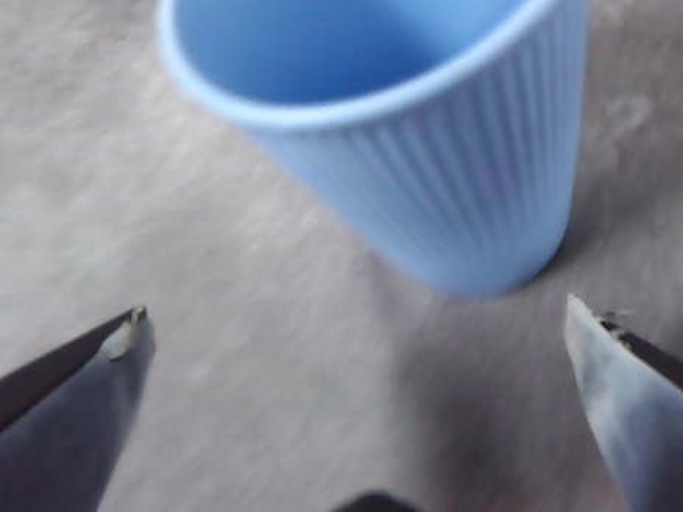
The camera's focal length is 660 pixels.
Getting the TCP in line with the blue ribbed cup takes 0.003 meters to the right and 0.057 meters up.
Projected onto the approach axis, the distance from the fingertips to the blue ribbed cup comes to 0.063 meters.
